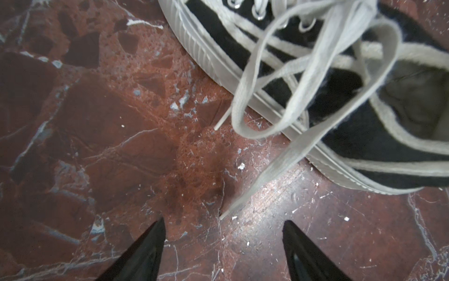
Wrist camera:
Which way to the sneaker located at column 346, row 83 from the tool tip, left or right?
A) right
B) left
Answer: A) right
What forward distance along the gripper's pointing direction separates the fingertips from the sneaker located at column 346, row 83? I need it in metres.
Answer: 0.016m.
